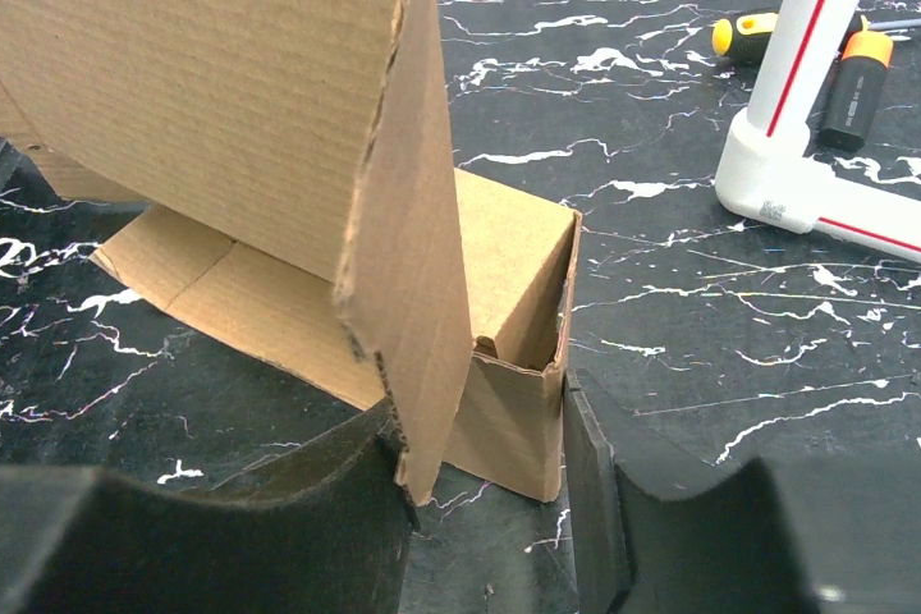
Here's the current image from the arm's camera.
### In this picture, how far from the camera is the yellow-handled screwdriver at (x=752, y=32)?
~33.8 centimetres.

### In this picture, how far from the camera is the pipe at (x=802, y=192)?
~25.3 centimetres.

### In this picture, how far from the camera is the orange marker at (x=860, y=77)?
~32.5 centimetres.

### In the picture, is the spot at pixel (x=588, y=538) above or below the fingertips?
Below.

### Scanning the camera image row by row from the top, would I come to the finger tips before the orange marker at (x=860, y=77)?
No.

